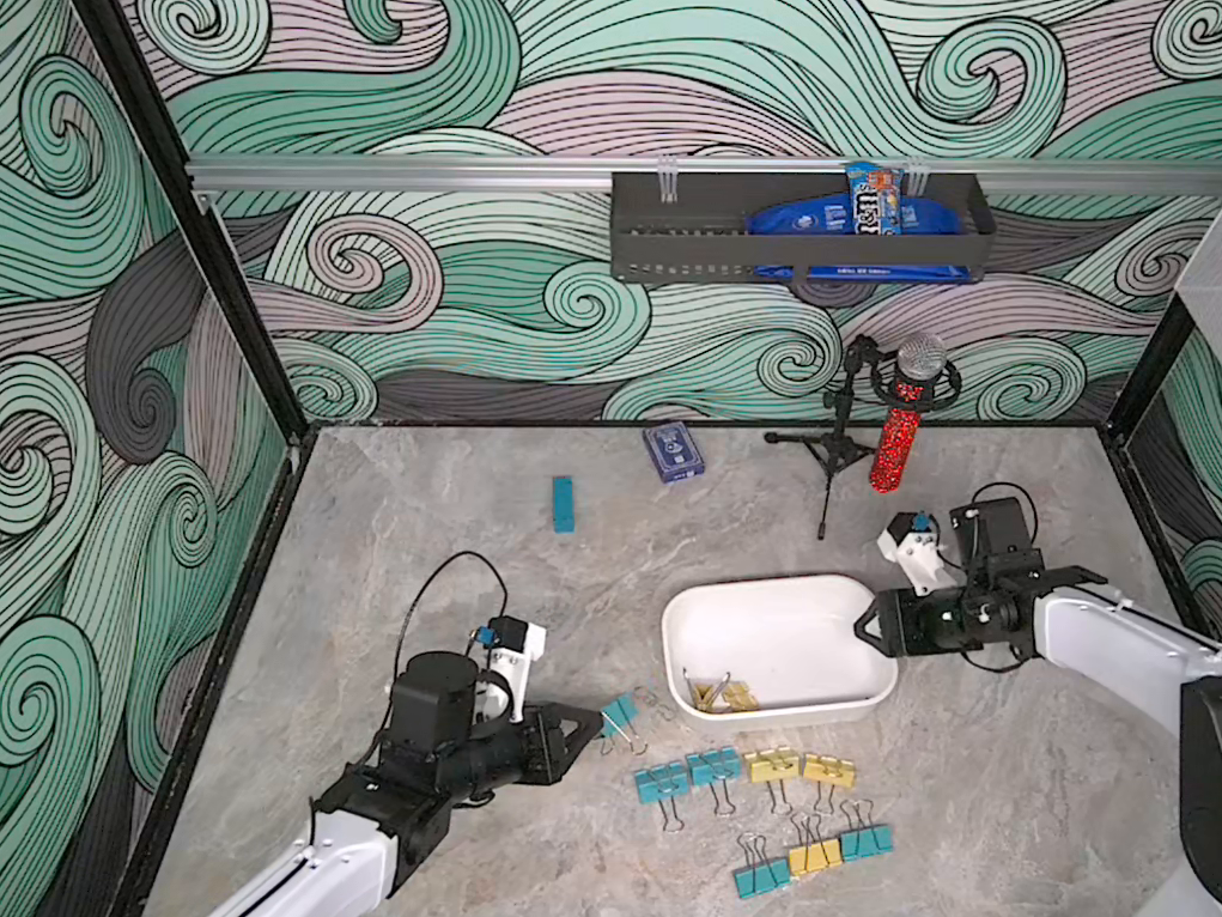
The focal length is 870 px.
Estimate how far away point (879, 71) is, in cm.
90.4
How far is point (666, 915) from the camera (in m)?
0.820
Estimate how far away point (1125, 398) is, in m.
1.227
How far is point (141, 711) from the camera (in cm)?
92.8
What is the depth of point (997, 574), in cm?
75.6
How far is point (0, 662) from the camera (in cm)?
73.6
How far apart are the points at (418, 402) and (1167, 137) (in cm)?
99.4
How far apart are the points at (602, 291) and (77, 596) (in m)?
0.666
